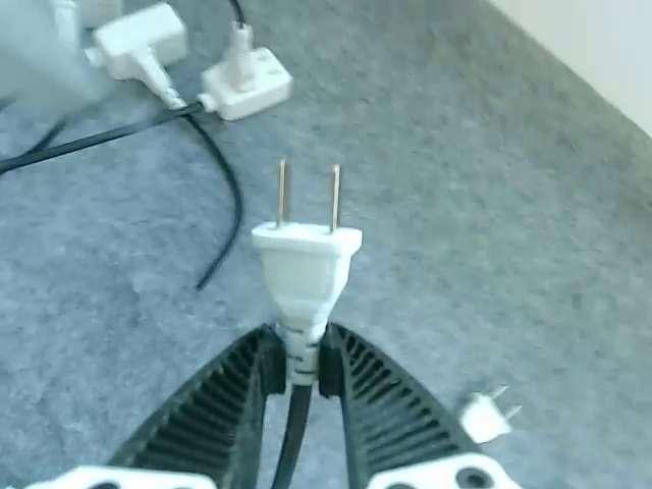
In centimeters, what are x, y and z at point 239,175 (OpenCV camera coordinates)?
(-6.0, -4.2, 27.9)

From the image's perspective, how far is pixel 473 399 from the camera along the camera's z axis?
0.256m

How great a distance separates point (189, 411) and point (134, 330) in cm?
16.8

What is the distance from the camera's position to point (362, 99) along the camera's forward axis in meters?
0.315

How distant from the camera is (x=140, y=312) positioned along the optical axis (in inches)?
9.52

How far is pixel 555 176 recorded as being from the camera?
1.072 feet

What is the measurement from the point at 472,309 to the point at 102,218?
219mm

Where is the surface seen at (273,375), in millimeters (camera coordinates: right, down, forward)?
(-16, 32, 114)

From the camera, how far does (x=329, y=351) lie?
115mm

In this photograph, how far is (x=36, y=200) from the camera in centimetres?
25.1

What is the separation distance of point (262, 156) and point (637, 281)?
263 mm

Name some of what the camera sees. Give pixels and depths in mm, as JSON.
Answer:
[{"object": "grey carpet", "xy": [489, 205], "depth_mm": 307}, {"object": "small white plug", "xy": [487, 413], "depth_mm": 248}, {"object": "white two-prong plug", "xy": [307, 260], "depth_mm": 111}]

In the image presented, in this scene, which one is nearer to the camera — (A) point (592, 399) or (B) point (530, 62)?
(A) point (592, 399)

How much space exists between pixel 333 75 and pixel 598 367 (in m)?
0.254

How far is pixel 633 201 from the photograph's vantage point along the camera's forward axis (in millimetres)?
334

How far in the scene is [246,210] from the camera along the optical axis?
0.272 metres

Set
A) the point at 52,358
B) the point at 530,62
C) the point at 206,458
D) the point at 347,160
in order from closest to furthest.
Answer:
1. the point at 206,458
2. the point at 52,358
3. the point at 347,160
4. the point at 530,62

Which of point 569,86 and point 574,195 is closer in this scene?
point 574,195
